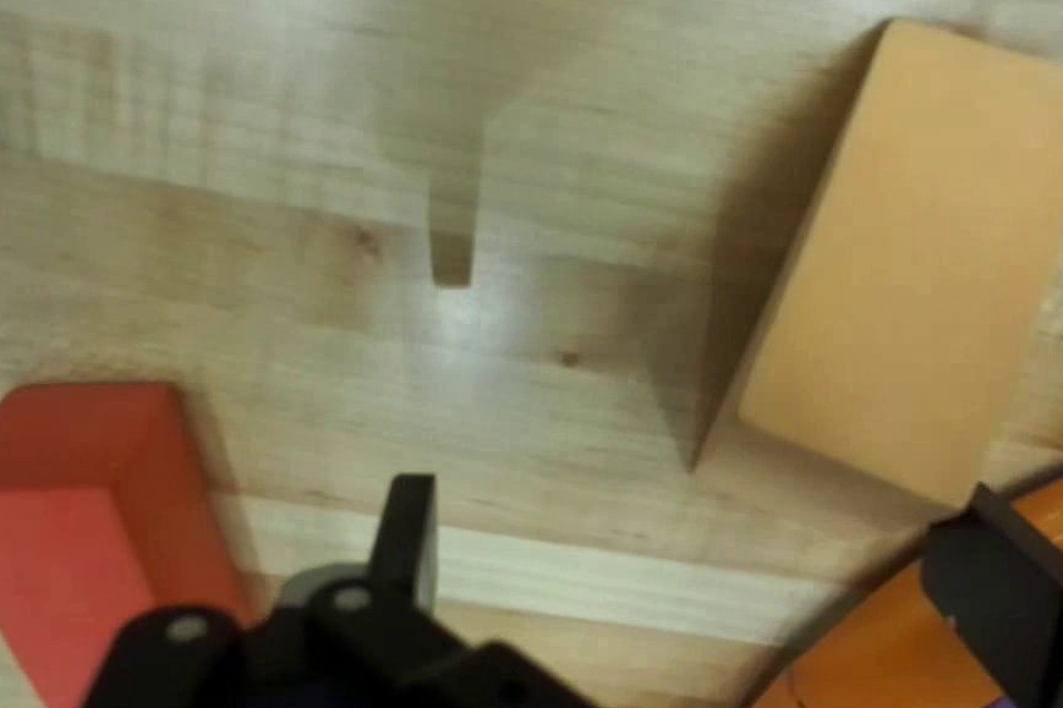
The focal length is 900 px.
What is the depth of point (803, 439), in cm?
13.6
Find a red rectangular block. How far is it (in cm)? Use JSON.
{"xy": [55, 545], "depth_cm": 17.6}
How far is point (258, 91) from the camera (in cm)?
15.8
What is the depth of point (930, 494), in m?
0.13
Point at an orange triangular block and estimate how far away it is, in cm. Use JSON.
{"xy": [924, 267], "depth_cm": 13.6}
